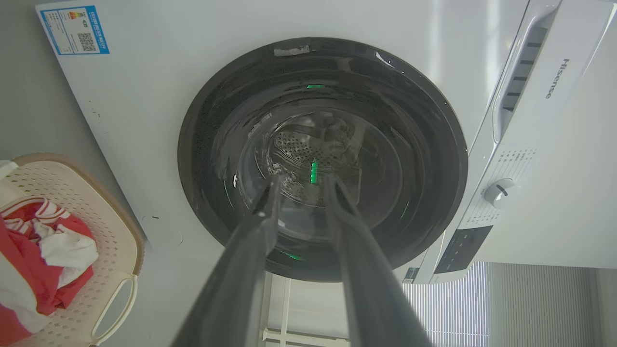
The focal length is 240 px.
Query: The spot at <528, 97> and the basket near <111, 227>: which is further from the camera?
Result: The basket near <111, 227>
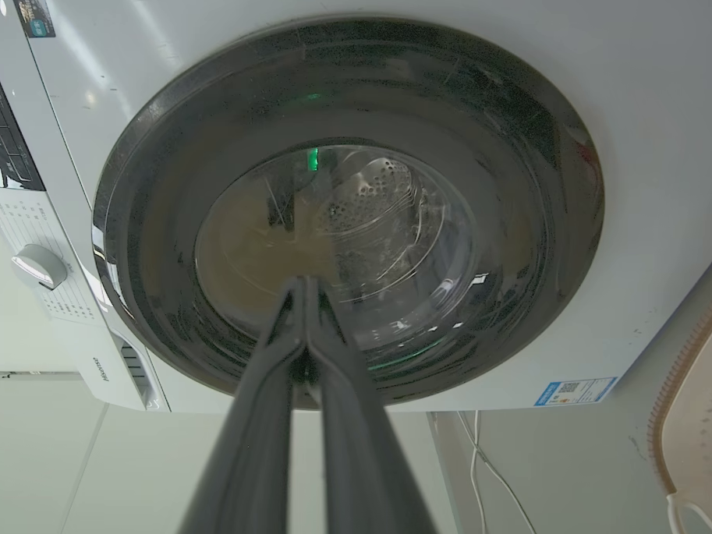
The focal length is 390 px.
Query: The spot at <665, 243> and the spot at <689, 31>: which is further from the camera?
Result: The spot at <665, 243>
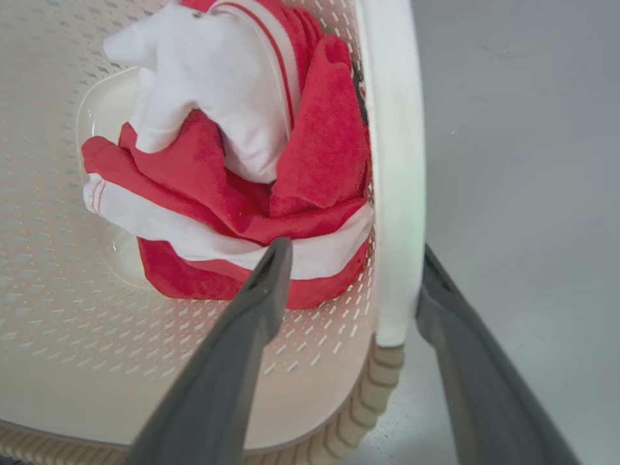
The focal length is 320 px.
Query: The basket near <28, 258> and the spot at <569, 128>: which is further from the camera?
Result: The basket near <28, 258>
